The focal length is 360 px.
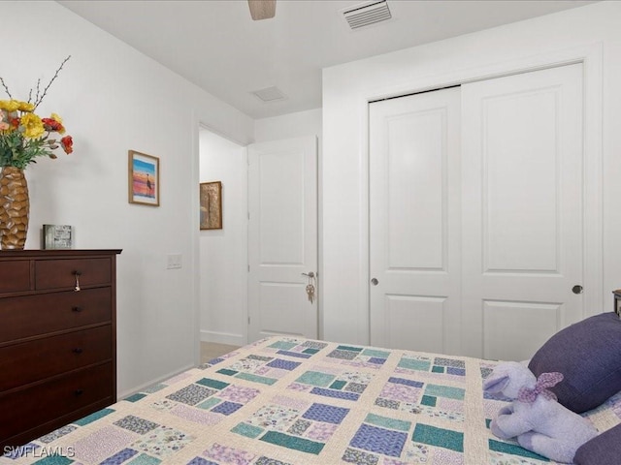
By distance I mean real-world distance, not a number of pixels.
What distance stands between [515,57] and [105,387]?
3289mm

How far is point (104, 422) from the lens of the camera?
107 centimetres

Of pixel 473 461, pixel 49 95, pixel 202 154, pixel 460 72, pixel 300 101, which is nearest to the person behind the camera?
pixel 473 461

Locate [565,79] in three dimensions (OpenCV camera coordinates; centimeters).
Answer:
(166, -100, 233)

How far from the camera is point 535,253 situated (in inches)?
94.1

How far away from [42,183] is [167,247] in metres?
1.08

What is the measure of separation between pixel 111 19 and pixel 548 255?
3.31 meters

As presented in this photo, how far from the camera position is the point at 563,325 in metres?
2.31

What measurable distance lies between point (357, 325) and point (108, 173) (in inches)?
86.6

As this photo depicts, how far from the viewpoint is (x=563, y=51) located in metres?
2.30

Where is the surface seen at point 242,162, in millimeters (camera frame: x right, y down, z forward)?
(-810, -833, 4219)

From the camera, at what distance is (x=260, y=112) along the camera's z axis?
4109mm

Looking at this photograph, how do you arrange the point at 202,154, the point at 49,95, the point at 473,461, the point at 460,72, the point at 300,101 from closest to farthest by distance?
the point at 473,461, the point at 49,95, the point at 460,72, the point at 300,101, the point at 202,154

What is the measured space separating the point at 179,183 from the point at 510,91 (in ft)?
8.91

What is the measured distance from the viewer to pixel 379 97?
9.40 feet

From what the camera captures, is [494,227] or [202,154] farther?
[202,154]

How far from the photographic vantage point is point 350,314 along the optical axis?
2.93 metres

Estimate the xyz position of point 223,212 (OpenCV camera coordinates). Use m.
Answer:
(-1.07, -0.25, 4.40)

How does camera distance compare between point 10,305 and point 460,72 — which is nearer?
point 10,305

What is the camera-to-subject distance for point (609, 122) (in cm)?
219

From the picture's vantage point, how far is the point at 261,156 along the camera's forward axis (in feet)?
13.4

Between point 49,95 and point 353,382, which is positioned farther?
point 49,95

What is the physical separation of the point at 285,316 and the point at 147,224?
177 cm
